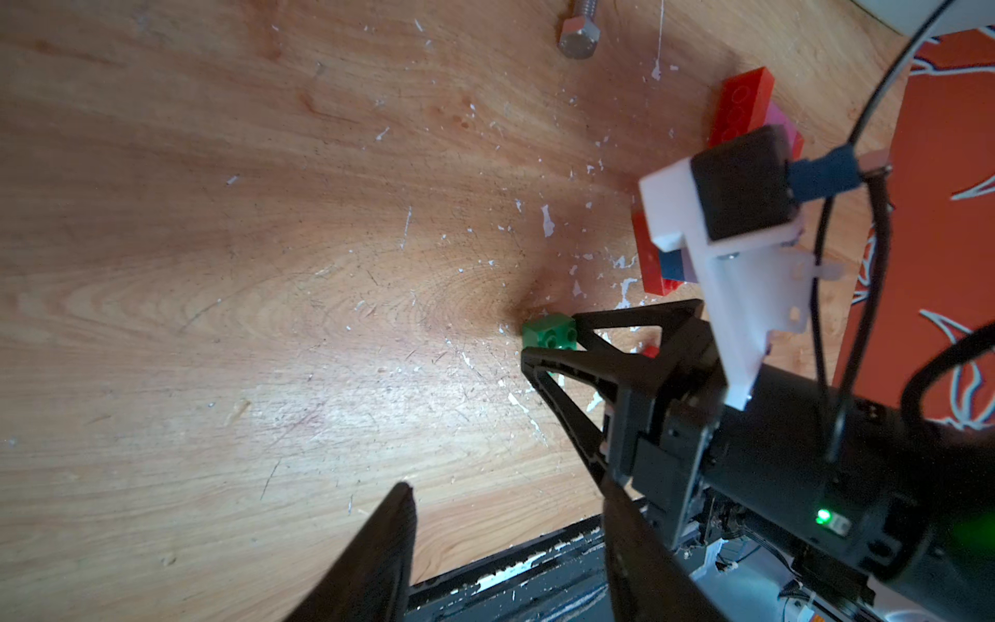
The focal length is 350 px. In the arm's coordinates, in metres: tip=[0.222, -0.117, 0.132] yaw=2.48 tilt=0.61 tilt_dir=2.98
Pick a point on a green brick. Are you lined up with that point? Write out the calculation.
Green brick: pixel (551, 331)
Spot straight below the gripper: (392, 362)
Error right in the image ≈ 0.095 m
Error up in the image ≈ 0.007 m
Image right, in the arm's axes = (cos(yaw), sin(yaw)) = (cos(2.48), sin(2.48)) = (-0.789, 0.614)
Image up, in the arm's axes = (-sin(yaw), cos(yaw)) = (-0.614, -0.789)
Move = error right · image right + error up · image up = 0.095 · (-0.789, 0.614) + 0.007 · (-0.614, -0.789) = (-0.079, 0.053) m
Target = tip + move = (0.222, -0.117) + (-0.079, 0.053) = (0.143, -0.064) m
Length of the move = √((-0.079)² + 0.053²) = 0.095 m
Lined up (within 0.02 m)? 0.095 ≥ 0.02, so no
